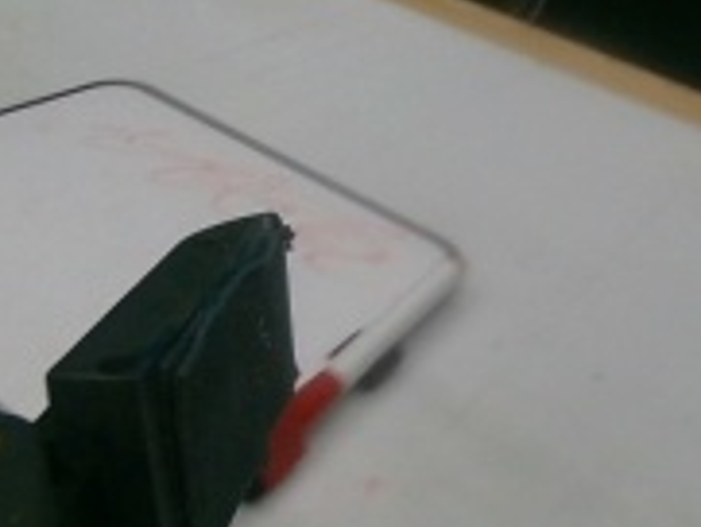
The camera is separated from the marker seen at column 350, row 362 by 10.9 inches.
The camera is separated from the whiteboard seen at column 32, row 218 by 12.8 inches.
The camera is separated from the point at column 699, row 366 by 11.5 inches.
